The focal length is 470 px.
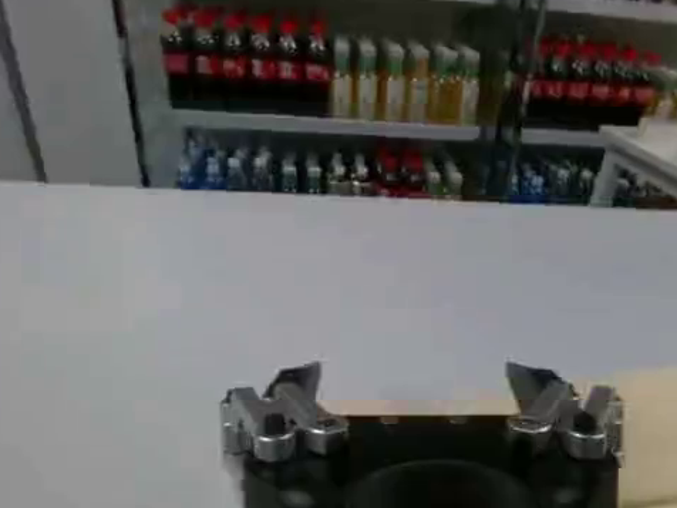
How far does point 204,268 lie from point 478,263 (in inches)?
10.96

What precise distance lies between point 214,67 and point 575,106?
103.0 centimetres

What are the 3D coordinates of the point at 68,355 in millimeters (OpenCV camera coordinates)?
(-189, 72, 351)

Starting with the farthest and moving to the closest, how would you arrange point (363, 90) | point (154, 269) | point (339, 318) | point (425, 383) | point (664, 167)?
point (363, 90) → point (664, 167) → point (154, 269) → point (339, 318) → point (425, 383)

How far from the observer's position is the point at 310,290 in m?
0.43

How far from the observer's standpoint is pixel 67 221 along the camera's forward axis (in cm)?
53.8

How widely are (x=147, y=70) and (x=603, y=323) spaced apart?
1216 mm

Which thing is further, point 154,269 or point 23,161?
point 23,161

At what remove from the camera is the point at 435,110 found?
4.367 feet

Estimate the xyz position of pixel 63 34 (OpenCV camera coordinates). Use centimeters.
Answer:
(-96.1, -77.1, 175.6)

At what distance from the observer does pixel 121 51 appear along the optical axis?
114.3cm

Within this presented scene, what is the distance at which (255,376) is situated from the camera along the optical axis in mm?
336

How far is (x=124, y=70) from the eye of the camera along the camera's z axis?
45.72 inches

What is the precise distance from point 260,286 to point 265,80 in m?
0.98

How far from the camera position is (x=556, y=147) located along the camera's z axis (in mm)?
1530

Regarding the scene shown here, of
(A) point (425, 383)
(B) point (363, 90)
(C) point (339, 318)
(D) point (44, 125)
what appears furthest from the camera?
(D) point (44, 125)

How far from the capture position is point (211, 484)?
0.26 meters

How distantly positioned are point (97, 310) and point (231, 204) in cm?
23.5

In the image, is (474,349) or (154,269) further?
(154,269)

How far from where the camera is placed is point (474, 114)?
4.351ft

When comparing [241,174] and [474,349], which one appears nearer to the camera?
[474,349]

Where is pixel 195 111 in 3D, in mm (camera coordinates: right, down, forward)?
(-372, -375, 1282)

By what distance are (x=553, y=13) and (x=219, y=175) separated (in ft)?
3.82
